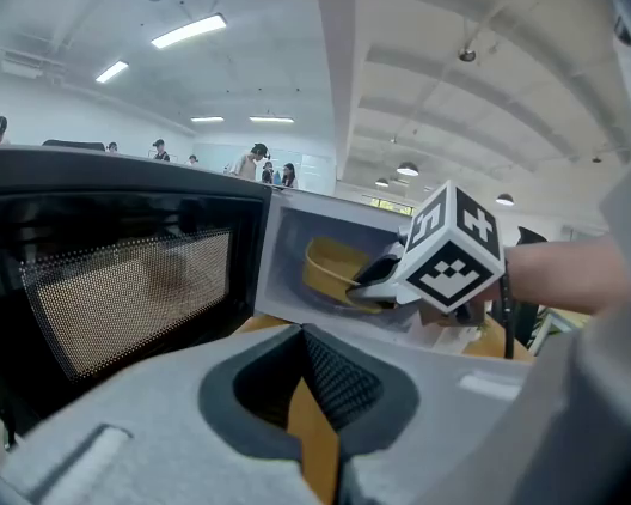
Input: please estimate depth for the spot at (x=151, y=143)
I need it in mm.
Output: The spot at (x=151, y=143) sits about 3478 mm away.
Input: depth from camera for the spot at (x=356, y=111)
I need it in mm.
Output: It's roughly 3795 mm from the lens.
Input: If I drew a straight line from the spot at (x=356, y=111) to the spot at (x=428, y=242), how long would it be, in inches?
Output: Around 204.1 in.
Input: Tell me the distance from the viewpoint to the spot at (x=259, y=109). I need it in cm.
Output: The camera is 439.3 cm from the spot at (x=259, y=109).
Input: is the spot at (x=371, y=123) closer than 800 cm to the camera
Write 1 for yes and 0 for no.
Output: 1
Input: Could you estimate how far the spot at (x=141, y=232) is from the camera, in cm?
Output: It's roughly 10.8 cm from the lens.
